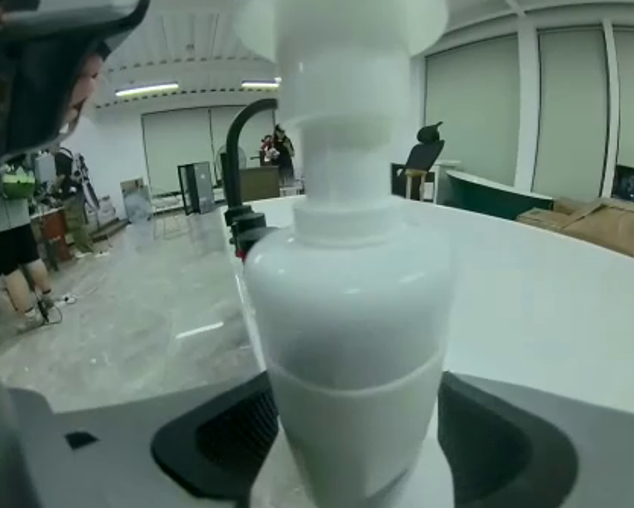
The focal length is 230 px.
Q: Pick the nearer of the point at <187, 142> and the point at <186, 292>.
A: The point at <186, 292> is nearer.
Q: Which one is less deep in the scene, the point at <154, 157> or the point at <412, 128>?
A: The point at <412, 128> is closest.
Q: Work out how far the point at <549, 230> is from the camera's viewpoint.
A: Looks like 3.2ft.
Q: I'd like to know the distance between the point at <549, 230> and the point at <143, 254>.
A: That's roughly 11.9ft.
Q: For the point at <143, 254> and the point at <552, 218>, whose distance to the camera is larger?
A: The point at <143, 254>, it's more distant.
Q: Distance between the point at <154, 157> and the point at <412, 128> please
A: Best guess: 19.3ft.
